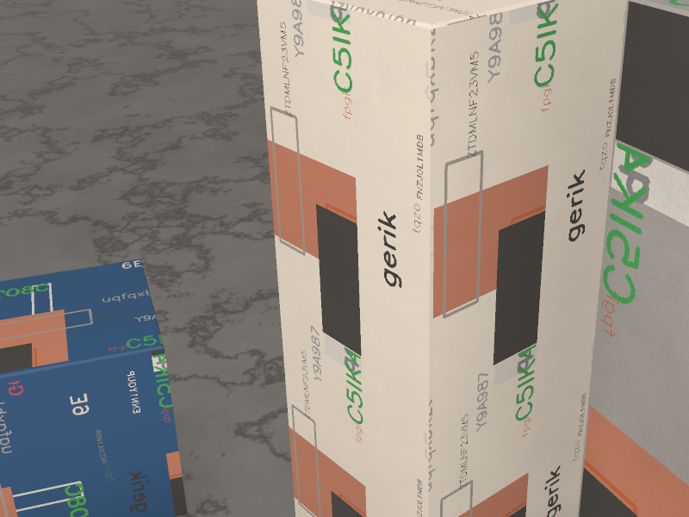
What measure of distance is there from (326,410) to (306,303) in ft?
0.119

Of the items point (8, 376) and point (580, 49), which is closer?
point (580, 49)

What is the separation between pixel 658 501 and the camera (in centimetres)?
24.3

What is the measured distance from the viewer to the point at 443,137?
22.7 centimetres

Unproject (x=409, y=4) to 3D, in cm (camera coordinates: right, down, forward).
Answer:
(1.6, -6.1, 23.2)

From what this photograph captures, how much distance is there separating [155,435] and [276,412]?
0.087 m

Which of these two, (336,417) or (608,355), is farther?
(336,417)

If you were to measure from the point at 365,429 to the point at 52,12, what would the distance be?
1.039 metres

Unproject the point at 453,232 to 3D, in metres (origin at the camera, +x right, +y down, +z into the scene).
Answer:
(0.027, -0.007, 0.241)

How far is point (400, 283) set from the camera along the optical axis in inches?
9.90

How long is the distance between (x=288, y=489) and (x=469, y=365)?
14.9cm

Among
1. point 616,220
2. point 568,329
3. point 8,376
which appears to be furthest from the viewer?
point 8,376

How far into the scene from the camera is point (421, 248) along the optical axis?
9.45 inches

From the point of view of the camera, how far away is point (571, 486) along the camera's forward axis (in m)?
0.323

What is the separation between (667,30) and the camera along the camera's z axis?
0.204 m

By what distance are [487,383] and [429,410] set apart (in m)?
0.022

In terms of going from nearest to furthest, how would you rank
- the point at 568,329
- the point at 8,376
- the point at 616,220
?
the point at 616,220, the point at 568,329, the point at 8,376

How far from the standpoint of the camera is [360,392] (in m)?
0.284

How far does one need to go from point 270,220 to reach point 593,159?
370 millimetres

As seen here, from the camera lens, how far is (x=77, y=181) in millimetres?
690

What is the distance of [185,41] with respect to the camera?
1.039m

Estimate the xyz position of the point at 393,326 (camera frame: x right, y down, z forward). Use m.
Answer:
(0.013, 0.018, 0.260)

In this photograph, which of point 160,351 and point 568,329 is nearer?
point 568,329
